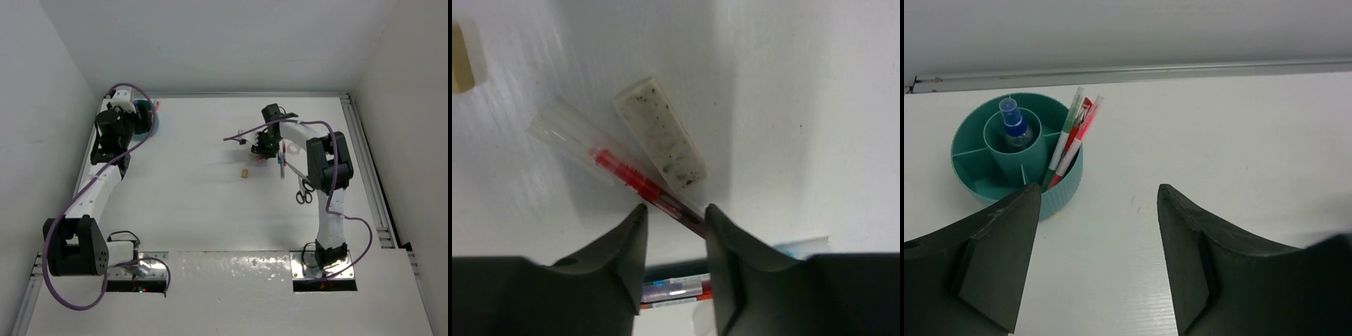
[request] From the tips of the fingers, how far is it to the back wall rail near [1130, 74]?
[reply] Approximately 0.441 m.
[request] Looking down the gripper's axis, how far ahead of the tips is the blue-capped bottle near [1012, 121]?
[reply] Approximately 0.137 m.
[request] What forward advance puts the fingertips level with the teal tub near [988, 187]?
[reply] Approximately 0.133 m.
